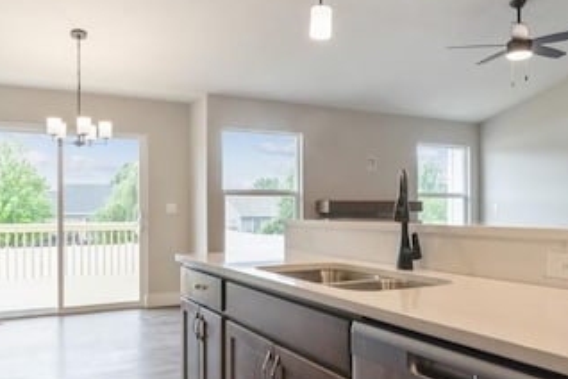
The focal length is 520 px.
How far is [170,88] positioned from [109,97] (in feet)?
2.43

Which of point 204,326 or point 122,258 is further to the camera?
point 122,258

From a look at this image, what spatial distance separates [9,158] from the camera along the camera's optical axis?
574 cm

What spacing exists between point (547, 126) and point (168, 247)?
5.33 meters

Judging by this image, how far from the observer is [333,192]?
6.93m

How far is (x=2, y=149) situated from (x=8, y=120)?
1.05 ft

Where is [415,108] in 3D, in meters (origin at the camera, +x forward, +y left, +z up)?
(7.26, -1.85, 1.13)

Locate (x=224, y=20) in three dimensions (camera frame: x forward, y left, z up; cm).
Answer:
(462, 51, 146)

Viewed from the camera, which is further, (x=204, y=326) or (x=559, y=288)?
(x=204, y=326)

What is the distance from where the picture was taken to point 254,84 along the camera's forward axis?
19.6ft

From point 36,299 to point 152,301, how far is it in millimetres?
1224

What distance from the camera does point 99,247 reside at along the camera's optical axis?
606 cm

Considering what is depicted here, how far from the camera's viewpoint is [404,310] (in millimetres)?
1236

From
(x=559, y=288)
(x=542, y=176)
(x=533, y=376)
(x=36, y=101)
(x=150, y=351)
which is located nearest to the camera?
(x=533, y=376)

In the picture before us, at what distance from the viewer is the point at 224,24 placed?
4.67 meters

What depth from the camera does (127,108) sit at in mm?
6168

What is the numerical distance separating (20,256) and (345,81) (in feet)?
13.5

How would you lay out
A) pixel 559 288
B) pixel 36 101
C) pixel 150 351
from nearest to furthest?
pixel 559 288
pixel 150 351
pixel 36 101

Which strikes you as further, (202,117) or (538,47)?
(202,117)

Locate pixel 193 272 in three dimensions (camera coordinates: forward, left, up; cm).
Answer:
(247, 42, -40)

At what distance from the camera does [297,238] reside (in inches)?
121

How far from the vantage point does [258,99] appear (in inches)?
253

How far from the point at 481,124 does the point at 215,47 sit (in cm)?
492
